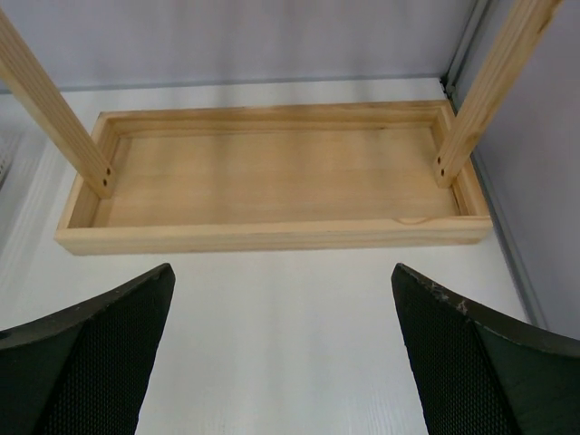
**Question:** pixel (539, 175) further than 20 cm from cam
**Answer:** Yes.

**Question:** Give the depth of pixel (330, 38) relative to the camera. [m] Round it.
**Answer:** 0.64 m.

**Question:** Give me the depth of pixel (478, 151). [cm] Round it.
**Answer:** 61 cm.

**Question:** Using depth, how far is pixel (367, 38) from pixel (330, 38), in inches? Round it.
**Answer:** 3 in.

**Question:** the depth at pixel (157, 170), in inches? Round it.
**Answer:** 22 in.

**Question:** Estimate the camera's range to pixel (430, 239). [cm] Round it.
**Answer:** 48 cm.

